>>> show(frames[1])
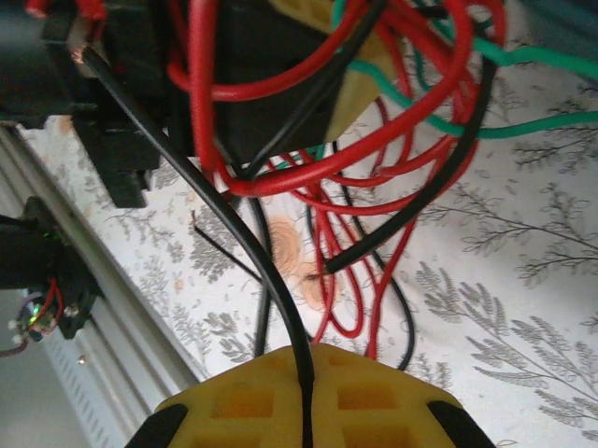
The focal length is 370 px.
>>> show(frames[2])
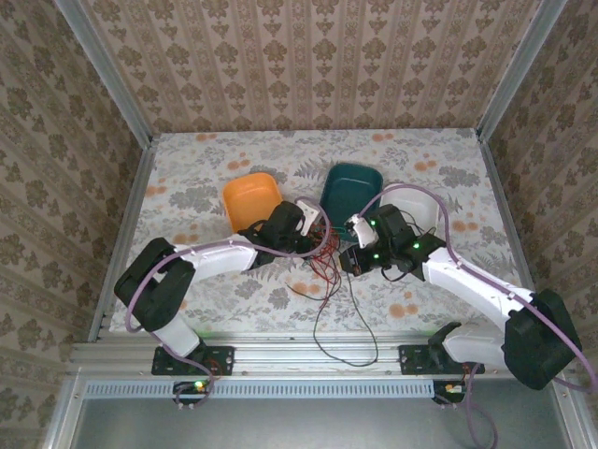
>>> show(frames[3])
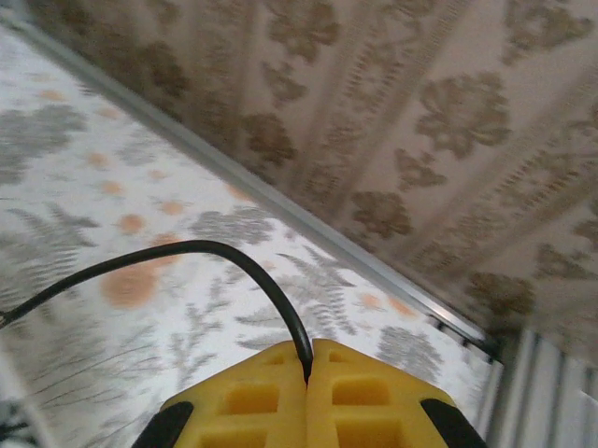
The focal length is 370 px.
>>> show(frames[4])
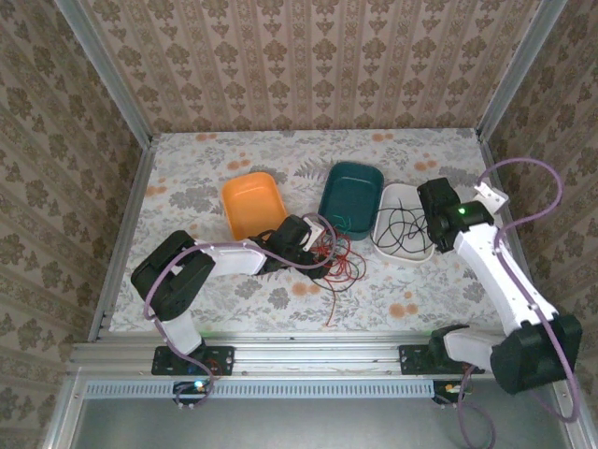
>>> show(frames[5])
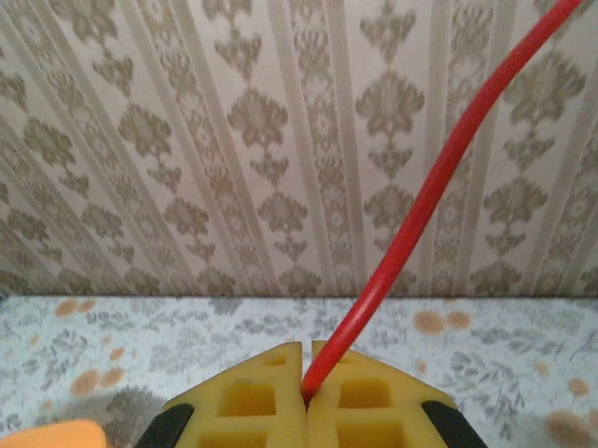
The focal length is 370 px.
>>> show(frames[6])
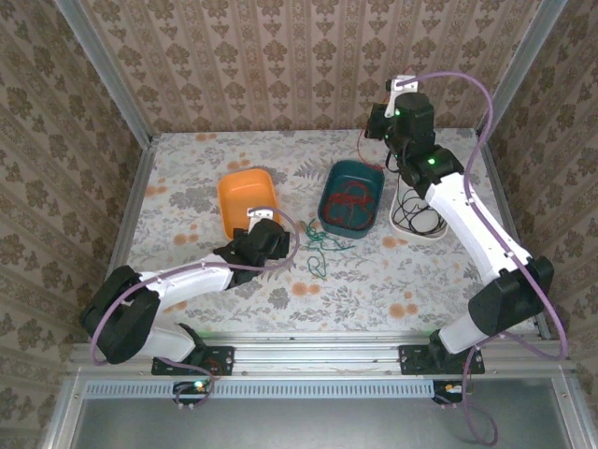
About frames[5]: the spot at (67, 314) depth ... 634 millimeters
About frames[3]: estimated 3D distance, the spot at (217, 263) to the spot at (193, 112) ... 197 millimeters
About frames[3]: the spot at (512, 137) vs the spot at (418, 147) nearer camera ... the spot at (512, 137)
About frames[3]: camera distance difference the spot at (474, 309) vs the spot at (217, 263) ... 66 millimeters
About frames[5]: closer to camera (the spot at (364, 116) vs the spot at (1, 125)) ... the spot at (364, 116)
